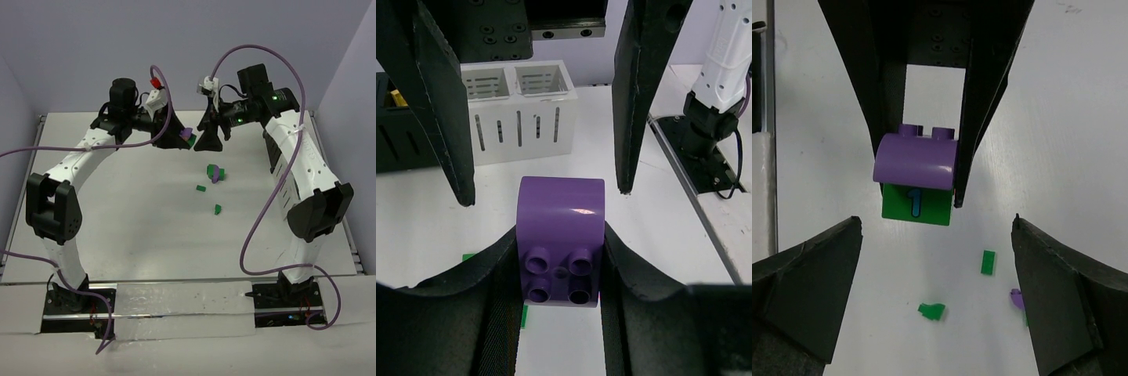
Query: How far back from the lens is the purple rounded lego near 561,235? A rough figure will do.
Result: 11 cm
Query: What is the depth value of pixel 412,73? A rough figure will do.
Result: 11 cm
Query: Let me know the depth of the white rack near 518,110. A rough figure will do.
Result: 47 cm
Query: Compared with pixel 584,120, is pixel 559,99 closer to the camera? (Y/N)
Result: Y
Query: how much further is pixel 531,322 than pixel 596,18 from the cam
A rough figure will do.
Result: 24 cm
